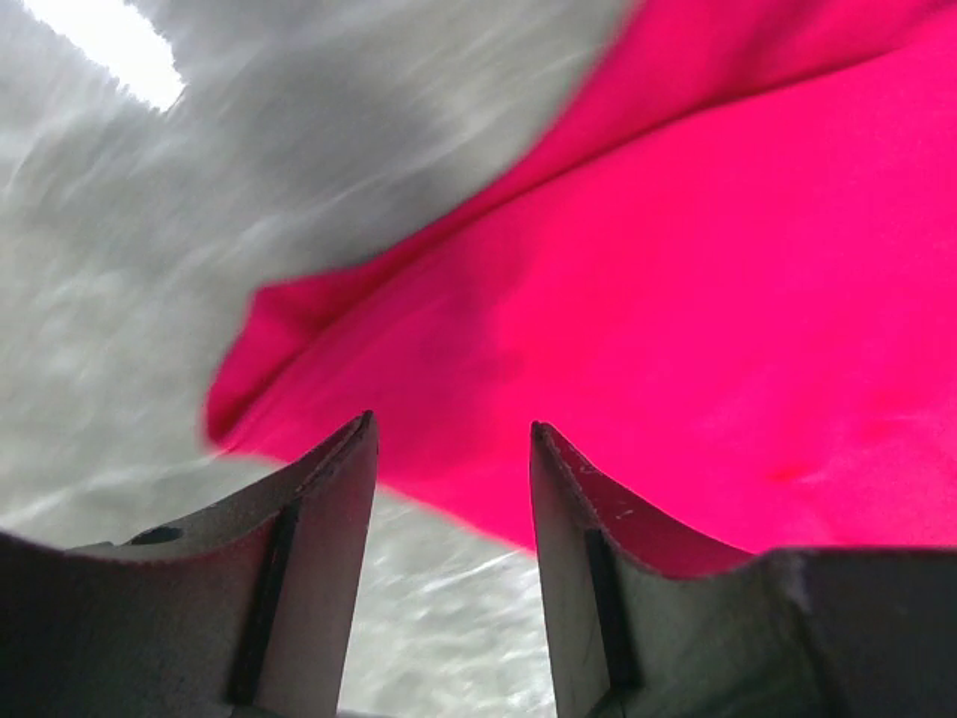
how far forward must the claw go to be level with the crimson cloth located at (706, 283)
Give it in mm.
63 mm.
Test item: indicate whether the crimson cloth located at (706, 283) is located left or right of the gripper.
Right.
